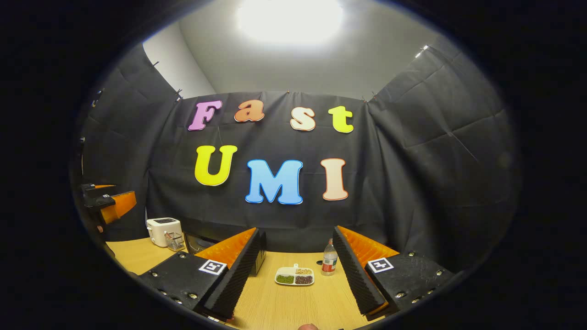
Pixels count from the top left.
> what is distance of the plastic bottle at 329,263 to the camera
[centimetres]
Approx. 46.4 cm
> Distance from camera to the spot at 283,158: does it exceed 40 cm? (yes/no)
Yes
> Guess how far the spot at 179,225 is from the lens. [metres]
Approx. 0.576 m
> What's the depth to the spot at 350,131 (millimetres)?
Approx. 1015 mm
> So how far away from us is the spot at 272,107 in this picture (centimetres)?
Approx. 104.4 cm
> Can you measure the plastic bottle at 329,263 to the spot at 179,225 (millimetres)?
Approx. 789 mm
